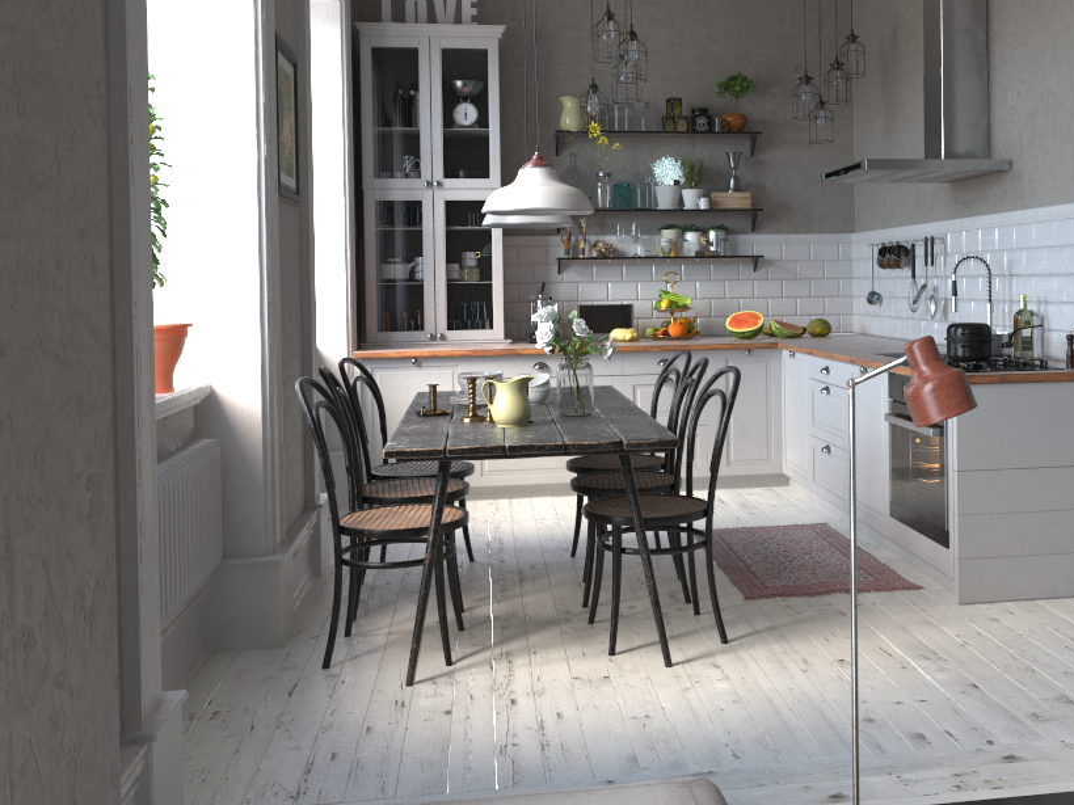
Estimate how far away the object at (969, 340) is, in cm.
454.8
